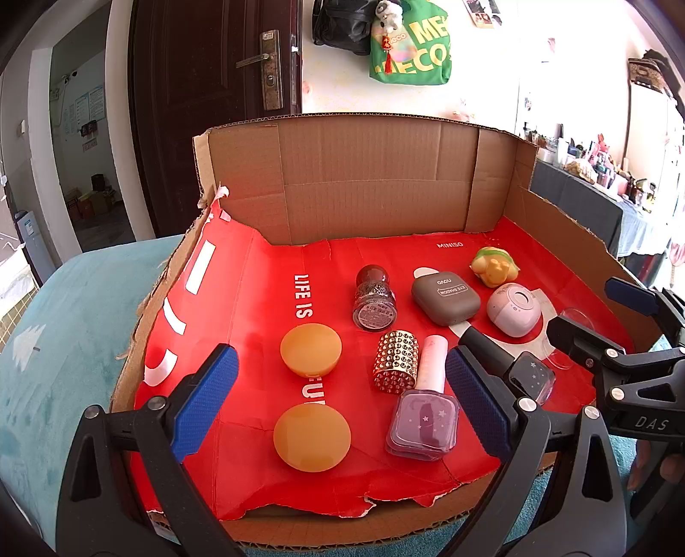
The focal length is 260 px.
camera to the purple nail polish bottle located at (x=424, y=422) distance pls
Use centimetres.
11.0cm
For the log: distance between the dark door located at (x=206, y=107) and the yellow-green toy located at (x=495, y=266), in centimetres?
92.6cm
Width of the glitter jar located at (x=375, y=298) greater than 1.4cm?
yes
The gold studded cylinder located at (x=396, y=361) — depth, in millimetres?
136mm
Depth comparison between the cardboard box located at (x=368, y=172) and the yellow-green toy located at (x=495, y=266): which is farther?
the cardboard box
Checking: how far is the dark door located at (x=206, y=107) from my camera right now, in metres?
0.672m
